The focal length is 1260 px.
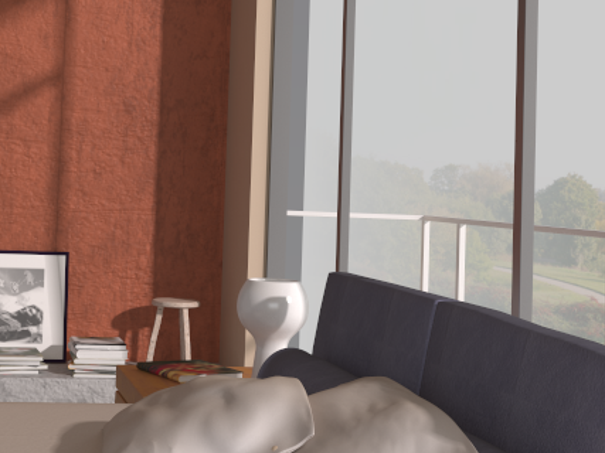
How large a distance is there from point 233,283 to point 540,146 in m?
16.9

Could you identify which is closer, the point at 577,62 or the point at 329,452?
the point at 329,452

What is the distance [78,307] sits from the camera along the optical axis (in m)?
6.41

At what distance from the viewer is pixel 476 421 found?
259 centimetres

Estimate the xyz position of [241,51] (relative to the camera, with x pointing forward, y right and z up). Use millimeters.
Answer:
(6295, -303, 879)

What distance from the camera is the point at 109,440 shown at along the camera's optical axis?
274 centimetres

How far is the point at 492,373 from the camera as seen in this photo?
2.56 metres

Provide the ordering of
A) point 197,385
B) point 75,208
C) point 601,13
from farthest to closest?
point 601,13
point 75,208
point 197,385

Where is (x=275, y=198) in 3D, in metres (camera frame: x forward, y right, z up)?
(6.04, -0.13, 0.13)

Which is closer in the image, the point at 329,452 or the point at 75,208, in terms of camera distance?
the point at 329,452

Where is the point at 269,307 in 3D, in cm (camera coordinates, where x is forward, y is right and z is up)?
(386, -10, -24)

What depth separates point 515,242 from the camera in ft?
11.4

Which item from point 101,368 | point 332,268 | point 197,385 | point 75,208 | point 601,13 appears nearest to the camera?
point 197,385

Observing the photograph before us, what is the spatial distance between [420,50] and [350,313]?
20.4 meters

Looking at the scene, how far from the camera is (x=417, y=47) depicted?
23468 millimetres

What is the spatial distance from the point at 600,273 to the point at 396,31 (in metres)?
5.65

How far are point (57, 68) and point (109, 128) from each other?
1.34ft

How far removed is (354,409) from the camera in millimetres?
2543

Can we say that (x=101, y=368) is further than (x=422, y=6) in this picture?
No

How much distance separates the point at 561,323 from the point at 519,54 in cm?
1954

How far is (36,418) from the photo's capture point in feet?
10.8

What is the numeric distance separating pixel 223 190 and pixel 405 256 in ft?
56.4

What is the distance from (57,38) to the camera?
6318 millimetres
